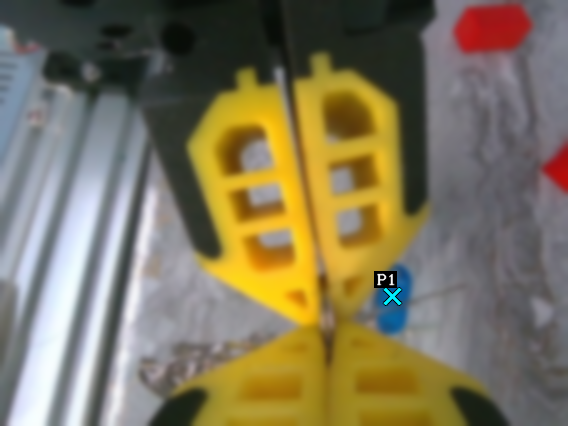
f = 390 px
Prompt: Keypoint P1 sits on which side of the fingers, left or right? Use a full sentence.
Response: To center on keypoint P1, the arm must translate right.

